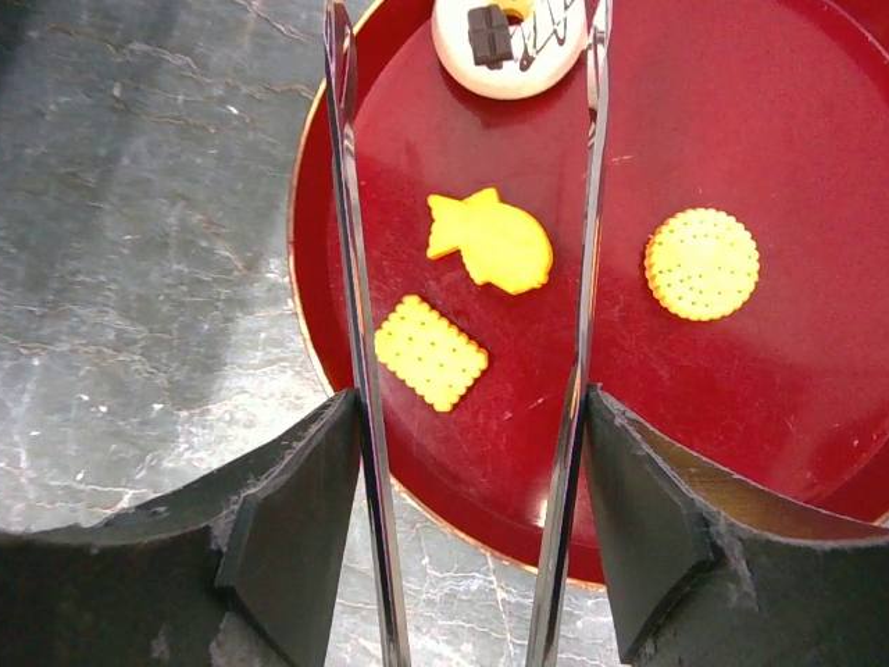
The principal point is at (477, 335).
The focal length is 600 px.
The fish-shaped biscuit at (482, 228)'s position minus the fingertip position, in camera axes x right, y down, z forward, units of metres: what is it?
(0.004, -0.062, 0.107)
